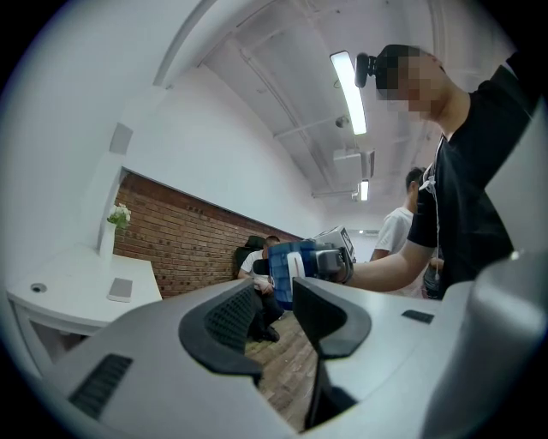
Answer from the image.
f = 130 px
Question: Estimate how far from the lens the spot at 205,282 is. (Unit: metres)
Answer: 1.27

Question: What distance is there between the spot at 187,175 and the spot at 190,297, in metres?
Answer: 1.27

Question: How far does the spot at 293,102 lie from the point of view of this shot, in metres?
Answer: 1.54

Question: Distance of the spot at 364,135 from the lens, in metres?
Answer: 1.83

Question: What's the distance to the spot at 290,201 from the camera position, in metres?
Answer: 2.52

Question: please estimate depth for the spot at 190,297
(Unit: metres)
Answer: 0.07

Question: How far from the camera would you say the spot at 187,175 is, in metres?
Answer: 1.02

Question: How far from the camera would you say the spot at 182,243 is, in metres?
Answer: 1.09

